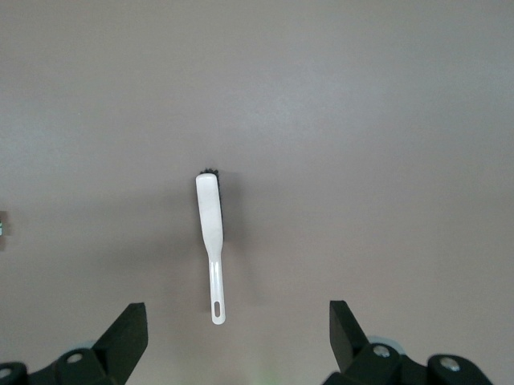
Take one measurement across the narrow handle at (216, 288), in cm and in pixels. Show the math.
True size: about 12.4 cm
Edge pixels: (214, 261), (219, 324)
Size in the image = sqrt((219 - 214)^2 + (324 - 261)^2) = 63 px
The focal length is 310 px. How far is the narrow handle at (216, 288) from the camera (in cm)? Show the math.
Distance from the camera = focal length * true size / size in the image = 310 * 12.4 / 63 = 61.0 cm
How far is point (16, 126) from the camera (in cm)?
57.7
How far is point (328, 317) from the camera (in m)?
0.662
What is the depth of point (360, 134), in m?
0.599
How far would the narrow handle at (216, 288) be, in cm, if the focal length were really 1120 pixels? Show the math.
Distance from the camera = focal length * true size / size in the image = 1120 * 12.4 / 63 = 220.4 cm
